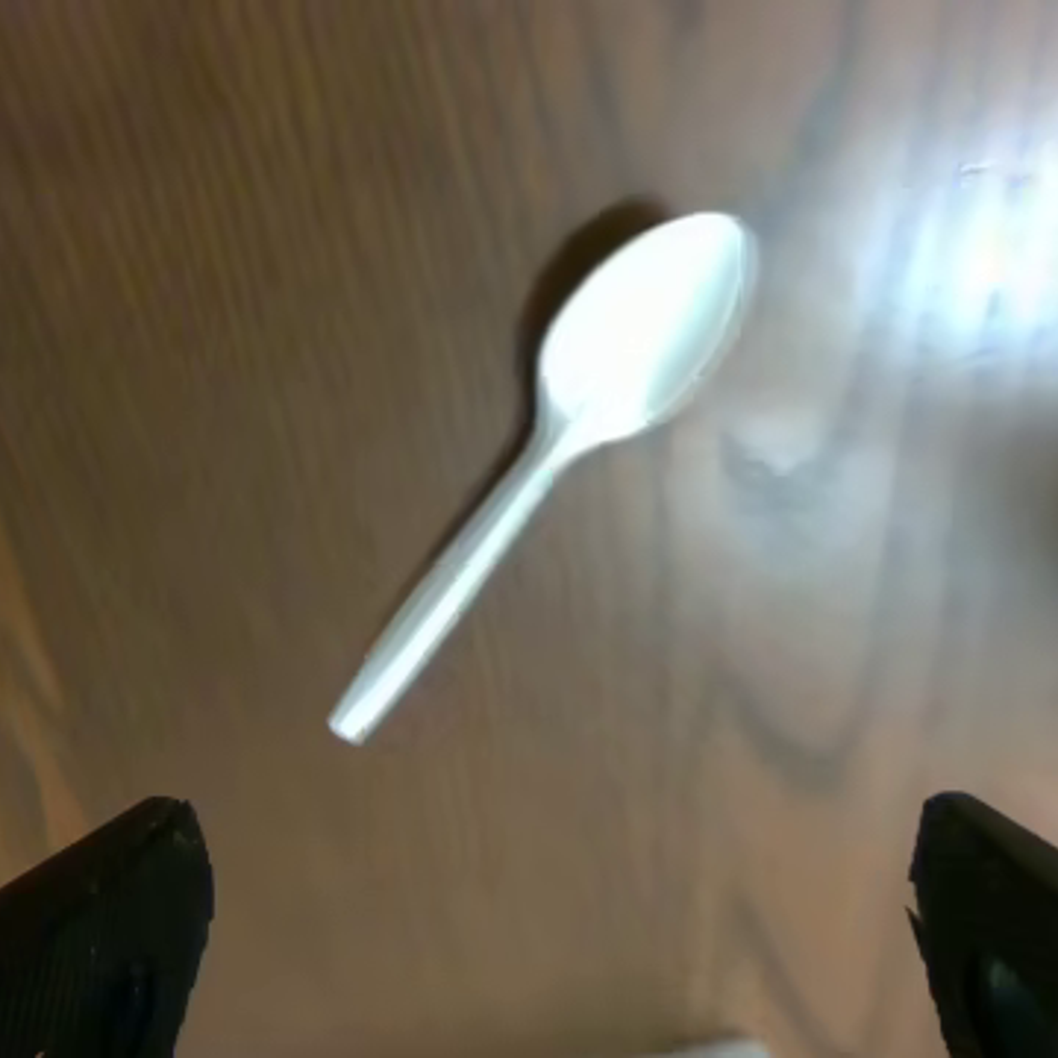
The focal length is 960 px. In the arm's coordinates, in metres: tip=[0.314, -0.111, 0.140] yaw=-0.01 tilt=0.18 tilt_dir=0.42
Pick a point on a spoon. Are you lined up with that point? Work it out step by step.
Spoon: pixel (648, 321)
Spot straight below the gripper: (443, 454)
Offset right in the image ≈ 0.051 m
Offset up in the image ≈ 0.032 m
Image right, in the arm's axes = (cos(yaw), sin(yaw)) = (cos(-0.01), sin(-0.01)) = (1.000, -0.010)
Image up, in the arm's axes = (-sin(yaw), cos(yaw)) = (0.010, 1.000)
Move = offset right · image right + offset up · image up = 0.051 · (1.000, -0.010) + 0.032 · (0.010, 1.000) = (0.051, 0.031) m
Goal = tip + move = (0.314, -0.111) + (0.051, 0.031) = (0.365, -0.080) m
Length of the move = √(0.051² + 0.031²) = 0.060 m
Lined up (within 0.02 m)? 0.060 ≥ 0.02, so no
